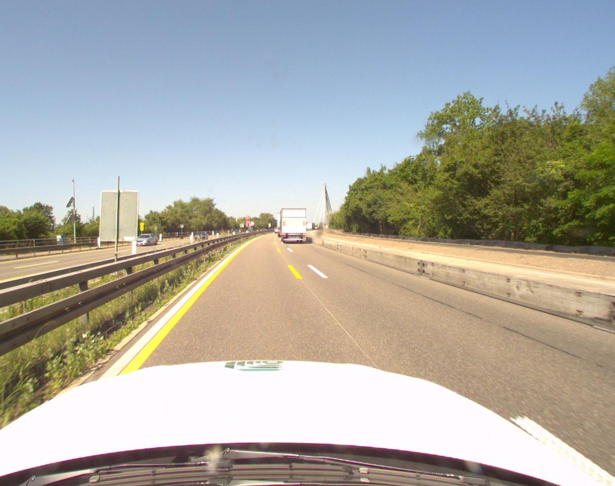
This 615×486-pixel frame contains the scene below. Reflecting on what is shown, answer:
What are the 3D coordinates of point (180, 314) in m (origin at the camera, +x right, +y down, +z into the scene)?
(-2.26, 1.24, 6.04)

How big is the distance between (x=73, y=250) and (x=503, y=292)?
3611 centimetres

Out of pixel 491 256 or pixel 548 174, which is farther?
pixel 548 174

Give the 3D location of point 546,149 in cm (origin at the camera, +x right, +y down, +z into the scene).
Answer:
(1270, -512, 2172)

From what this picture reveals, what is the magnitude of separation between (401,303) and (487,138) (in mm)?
25012

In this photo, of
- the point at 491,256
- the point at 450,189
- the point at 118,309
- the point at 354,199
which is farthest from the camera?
the point at 354,199

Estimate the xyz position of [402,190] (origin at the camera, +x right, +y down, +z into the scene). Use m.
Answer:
(12.44, -7.12, 51.42)

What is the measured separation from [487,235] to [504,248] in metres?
7.57

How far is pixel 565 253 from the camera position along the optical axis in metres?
17.3

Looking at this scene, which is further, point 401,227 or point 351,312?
point 401,227

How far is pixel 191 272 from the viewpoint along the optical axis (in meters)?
10.4

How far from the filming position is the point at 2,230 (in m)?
26.5

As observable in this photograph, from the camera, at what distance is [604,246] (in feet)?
59.0

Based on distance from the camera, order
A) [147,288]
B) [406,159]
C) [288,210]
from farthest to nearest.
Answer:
[406,159] → [288,210] → [147,288]

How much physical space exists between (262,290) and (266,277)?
2197 millimetres

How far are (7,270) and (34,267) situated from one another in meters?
1.32

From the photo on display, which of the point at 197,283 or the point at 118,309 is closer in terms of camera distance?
the point at 118,309

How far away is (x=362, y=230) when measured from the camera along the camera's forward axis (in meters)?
60.5

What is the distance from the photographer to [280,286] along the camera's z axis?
30.3 feet

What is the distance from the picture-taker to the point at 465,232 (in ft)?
107

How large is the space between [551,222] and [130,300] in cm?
2351

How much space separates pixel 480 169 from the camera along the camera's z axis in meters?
26.0

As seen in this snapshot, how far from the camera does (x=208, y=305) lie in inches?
270
